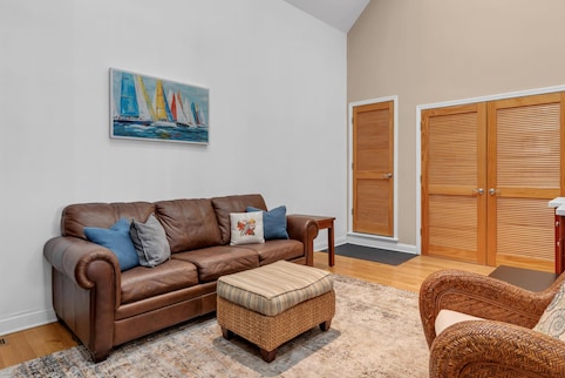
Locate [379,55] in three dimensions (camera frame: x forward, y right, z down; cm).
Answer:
(511, 140, -193)

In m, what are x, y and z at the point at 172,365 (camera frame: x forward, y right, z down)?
(2.18, -0.65, 1.05)

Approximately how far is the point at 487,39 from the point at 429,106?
0.97 m

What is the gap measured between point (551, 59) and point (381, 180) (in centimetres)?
239

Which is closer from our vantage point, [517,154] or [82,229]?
[82,229]

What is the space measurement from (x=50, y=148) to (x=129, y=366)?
1.73 m

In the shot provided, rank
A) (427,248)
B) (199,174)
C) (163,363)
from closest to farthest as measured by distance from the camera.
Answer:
(163,363) < (199,174) < (427,248)

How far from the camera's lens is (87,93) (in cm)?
293

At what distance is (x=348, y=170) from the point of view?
5.57 m

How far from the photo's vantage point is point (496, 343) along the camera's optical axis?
108 cm

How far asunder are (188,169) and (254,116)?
3.67 feet

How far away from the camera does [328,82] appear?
17.2ft

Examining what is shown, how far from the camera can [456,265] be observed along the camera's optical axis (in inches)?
172

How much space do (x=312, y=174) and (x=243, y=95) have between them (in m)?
1.52

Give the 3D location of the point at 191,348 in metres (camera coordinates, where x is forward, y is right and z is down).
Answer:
(2.40, -0.60, 1.04)

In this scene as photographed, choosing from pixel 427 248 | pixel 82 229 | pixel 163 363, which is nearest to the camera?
pixel 163 363

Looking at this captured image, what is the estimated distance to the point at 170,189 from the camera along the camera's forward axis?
351 centimetres

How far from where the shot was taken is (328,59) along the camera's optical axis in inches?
206

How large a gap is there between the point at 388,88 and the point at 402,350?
3.72 metres

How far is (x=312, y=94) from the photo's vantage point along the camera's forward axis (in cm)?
499

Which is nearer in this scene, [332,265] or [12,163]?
[12,163]

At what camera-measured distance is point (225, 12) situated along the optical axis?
3920 millimetres

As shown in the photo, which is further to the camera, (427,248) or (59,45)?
(427,248)
